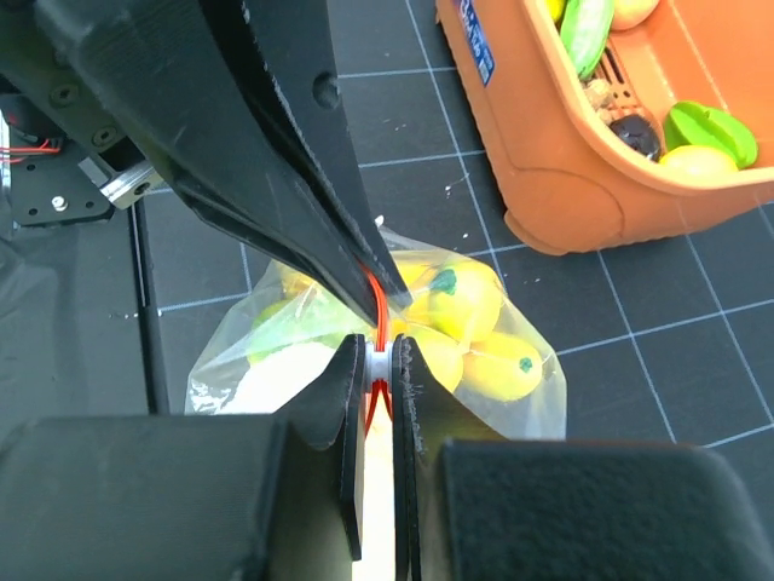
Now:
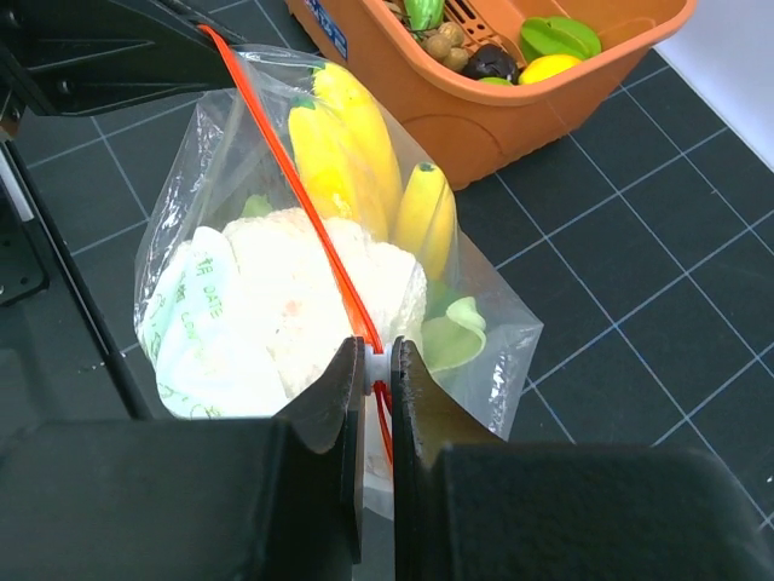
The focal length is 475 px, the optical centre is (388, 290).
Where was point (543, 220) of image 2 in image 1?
[633, 315]
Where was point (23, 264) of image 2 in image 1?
[94, 187]
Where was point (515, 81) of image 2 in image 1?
[657, 162]
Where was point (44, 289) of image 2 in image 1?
[105, 219]
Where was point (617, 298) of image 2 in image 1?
[689, 426]
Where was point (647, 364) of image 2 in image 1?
hidden
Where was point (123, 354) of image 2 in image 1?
[160, 311]
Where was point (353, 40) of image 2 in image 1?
[503, 67]
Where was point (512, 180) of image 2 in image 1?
[611, 263]
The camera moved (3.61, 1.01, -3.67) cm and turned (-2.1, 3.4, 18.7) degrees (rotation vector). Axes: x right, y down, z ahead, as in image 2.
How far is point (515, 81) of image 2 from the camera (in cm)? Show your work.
In image 1: (657, 162)
Lens distortion: small
Without the rotation = (657, 162) rotated by (2.1, -3.4, -18.7) degrees = (568, 73)
Disparity in x = 568 − 515 = 53 px
Pixels from centre = 568 − 388 = 180 px
Depth = (focal length × move right − pixels from centre × move ahead) ÷ disparity = (475 × 3.61 − 180 × (-3.67)) ÷ 53 = (1714.75 − (-660.6)) ÷ 53 = 2375.35 ÷ 53 = 44.8 cm
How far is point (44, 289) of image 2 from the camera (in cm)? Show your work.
In image 1: (105, 219)
Lens distortion: small
Without the rotation = (105, 219) rotated by (2.1, -3.4, -18.7) degrees = (54, 302)
Disparity in y = 302 − 289 = 13 px
Pixels from centre = 302 − 290 = 12 px
Depth = (focal length × move down − pixels from centre × move ahead) ÷ disparity = (475 × 1.01 − 12 × (-3.67)) ÷ 13 = (479.75 − (-44.04)) ÷ 13 = 523.79 ÷ 13 = 40.3 cm
